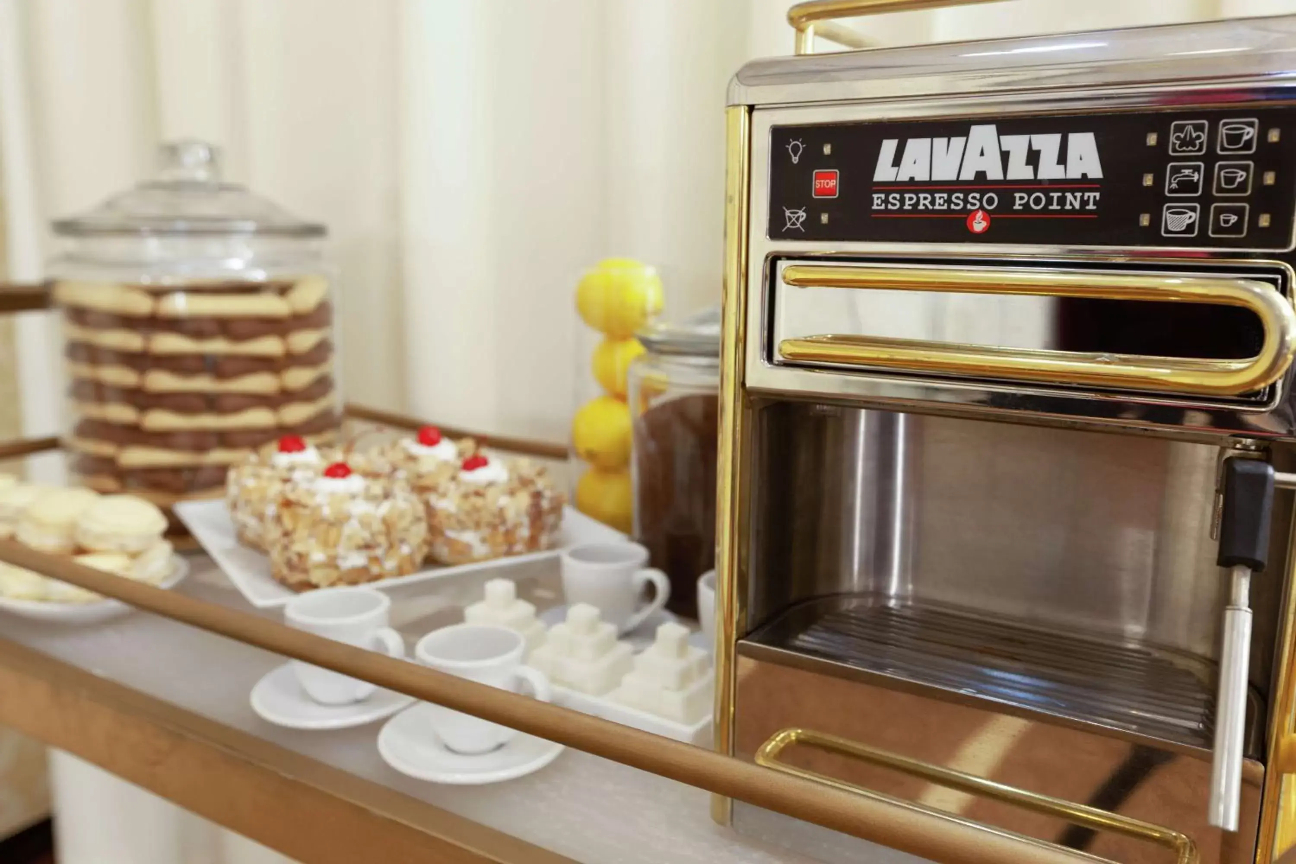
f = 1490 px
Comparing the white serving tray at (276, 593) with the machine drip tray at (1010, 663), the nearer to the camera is the machine drip tray.
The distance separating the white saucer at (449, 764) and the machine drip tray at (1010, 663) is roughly 30.0 centimeters.
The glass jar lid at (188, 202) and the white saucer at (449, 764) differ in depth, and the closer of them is the white saucer.
